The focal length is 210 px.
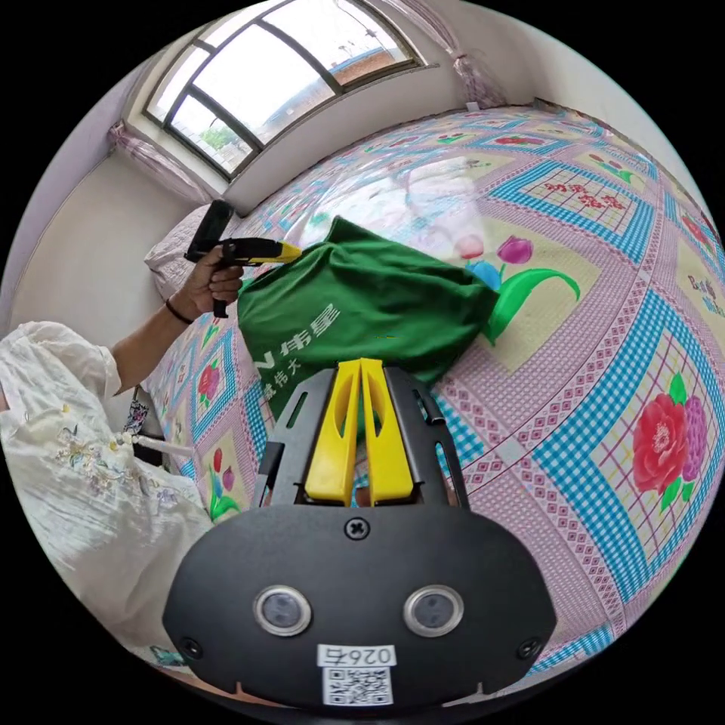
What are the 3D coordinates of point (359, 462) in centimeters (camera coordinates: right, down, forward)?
(-0.5, 9.7, 20.2)

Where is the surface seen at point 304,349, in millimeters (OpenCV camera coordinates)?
(-83, -24, 289)

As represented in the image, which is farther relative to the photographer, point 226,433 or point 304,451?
point 226,433

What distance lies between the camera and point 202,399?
467 millimetres

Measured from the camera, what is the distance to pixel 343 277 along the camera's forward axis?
0.294 m

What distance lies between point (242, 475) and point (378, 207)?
1.932ft

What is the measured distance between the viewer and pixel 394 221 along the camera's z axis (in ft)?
1.115

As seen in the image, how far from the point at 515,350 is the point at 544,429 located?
7.6 cm

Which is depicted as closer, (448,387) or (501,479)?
(501,479)

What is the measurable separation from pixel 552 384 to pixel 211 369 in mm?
676

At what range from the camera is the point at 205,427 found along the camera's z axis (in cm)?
41.6

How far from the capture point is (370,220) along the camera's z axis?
38.3cm

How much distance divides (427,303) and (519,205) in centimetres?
24.1

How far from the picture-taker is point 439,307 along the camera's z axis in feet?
0.670

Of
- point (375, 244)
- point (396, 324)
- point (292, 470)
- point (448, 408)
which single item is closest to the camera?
point (292, 470)

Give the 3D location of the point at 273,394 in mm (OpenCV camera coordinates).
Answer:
(-127, 39, 280)

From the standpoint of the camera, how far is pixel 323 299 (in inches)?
12.35

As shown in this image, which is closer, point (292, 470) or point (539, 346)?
point (292, 470)

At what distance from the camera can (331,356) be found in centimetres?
25.6

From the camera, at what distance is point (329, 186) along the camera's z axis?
0.668 meters

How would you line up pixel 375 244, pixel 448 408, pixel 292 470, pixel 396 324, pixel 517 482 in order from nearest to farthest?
pixel 292 470
pixel 517 482
pixel 448 408
pixel 396 324
pixel 375 244

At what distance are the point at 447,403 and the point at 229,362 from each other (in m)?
0.472

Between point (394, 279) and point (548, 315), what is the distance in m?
0.172
